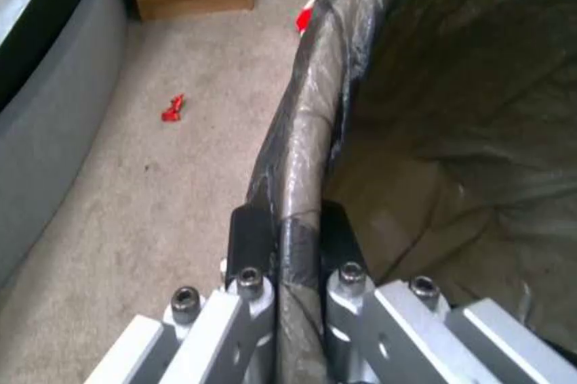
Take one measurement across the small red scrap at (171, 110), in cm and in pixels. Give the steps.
True size ≈ 6.3 cm
Edges: (169, 121), (175, 96)
Size in the image = √((175 - 169)² + (121 - 96)²) = 26 px
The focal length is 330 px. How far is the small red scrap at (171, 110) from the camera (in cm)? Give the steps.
Distance = focal length · true size / size in the image = 330 · 6.3 / 26 = 80.0 cm
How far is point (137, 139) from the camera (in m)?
0.787
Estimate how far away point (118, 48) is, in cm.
92.8
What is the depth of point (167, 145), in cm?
76.5
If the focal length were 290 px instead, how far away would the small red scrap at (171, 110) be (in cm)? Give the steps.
Distance = focal length · true size / size in the image = 290 · 6.3 / 26 = 70.3 cm
